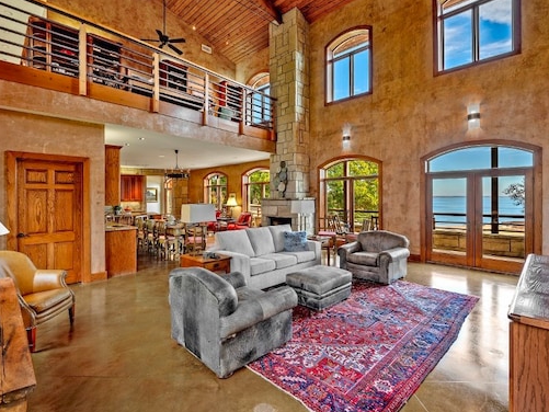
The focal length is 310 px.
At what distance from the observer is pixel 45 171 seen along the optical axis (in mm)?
4414

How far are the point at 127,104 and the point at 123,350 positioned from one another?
373 centimetres

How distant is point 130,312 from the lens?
142 inches

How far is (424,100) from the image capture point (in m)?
6.38

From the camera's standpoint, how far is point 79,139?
4577 mm

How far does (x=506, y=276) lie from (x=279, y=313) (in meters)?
4.62

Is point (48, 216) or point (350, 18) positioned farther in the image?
point (350, 18)

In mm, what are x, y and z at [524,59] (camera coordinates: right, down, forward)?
(4091, -2422, 5422)

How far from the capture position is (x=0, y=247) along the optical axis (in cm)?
390

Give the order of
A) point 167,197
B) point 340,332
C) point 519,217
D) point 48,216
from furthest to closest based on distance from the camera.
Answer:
point 167,197, point 519,217, point 48,216, point 340,332

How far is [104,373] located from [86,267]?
9.50 ft

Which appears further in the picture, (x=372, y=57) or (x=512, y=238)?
(x=372, y=57)

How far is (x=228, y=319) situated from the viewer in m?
2.32

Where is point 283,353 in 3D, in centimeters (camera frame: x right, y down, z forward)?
(6, 125, 273)

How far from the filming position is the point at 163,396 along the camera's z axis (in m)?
2.12

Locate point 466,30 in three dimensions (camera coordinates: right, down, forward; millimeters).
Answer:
(3594, -3332, 6111)

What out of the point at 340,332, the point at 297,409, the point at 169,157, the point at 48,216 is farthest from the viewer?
the point at 169,157

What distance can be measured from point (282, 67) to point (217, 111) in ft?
7.77

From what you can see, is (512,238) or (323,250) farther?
(323,250)

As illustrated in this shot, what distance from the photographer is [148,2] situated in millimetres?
8224

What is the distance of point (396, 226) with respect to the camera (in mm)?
6832

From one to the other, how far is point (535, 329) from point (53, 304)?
362 cm

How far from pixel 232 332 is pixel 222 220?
8917mm
